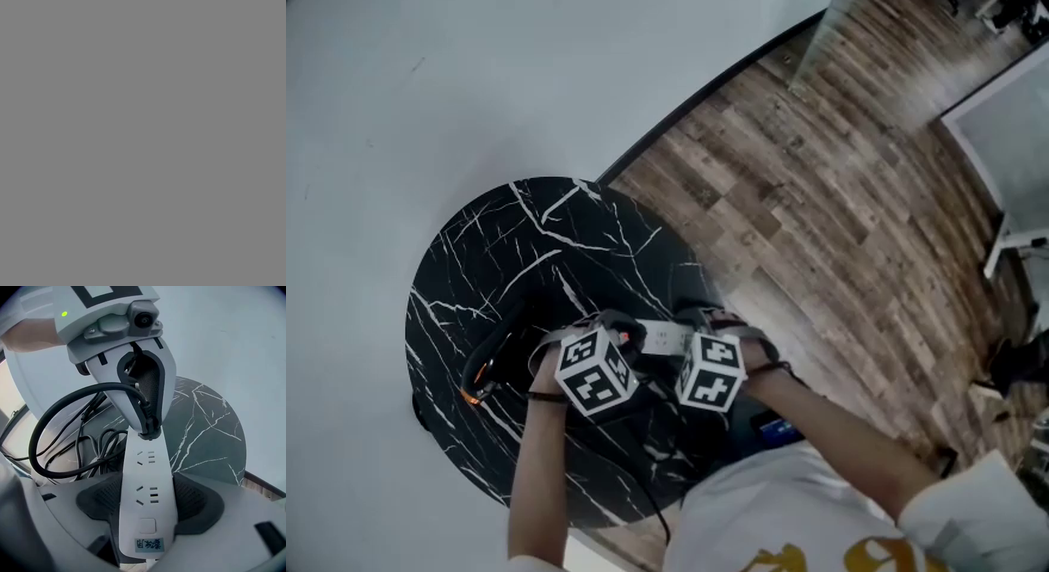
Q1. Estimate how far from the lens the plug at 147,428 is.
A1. 4.1 inches.

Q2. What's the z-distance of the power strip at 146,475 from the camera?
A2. 3.3 inches.

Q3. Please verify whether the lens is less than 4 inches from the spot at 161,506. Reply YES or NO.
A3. YES.

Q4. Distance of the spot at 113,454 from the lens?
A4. 4.7 inches.

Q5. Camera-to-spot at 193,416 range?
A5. 6.9 inches.

